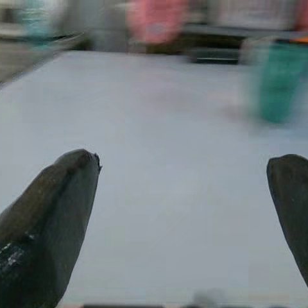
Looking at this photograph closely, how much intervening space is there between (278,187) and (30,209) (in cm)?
8.0

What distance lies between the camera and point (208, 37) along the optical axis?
726mm

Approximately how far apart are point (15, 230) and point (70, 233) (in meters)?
0.02

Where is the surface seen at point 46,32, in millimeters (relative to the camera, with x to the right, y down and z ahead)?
(-314, -354, 768)

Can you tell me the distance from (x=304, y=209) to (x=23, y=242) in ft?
0.25

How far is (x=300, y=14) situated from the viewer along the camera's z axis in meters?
0.73

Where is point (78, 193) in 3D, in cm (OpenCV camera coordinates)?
(-2.3, 1.2, 8.0)

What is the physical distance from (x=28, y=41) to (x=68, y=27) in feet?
0.43

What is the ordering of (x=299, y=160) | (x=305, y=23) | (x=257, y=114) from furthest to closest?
(x=305, y=23), (x=257, y=114), (x=299, y=160)

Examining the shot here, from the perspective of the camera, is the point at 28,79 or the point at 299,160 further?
the point at 28,79

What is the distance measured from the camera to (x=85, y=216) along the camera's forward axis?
87mm

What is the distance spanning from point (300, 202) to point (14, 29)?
97.9 centimetres

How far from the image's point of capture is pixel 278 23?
2.474 ft

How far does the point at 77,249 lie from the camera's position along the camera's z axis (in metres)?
0.08

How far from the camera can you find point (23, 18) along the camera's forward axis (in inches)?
32.53

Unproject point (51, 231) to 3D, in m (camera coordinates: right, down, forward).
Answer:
(-0.025, 0.019, 0.064)

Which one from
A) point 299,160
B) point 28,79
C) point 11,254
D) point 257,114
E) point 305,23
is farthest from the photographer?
point 305,23

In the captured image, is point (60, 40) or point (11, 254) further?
point (60, 40)

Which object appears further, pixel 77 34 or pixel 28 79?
pixel 77 34

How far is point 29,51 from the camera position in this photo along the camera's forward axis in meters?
0.73

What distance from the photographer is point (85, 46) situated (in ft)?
2.90

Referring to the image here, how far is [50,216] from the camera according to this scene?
6.4 centimetres

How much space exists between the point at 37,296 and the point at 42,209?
0.065 ft
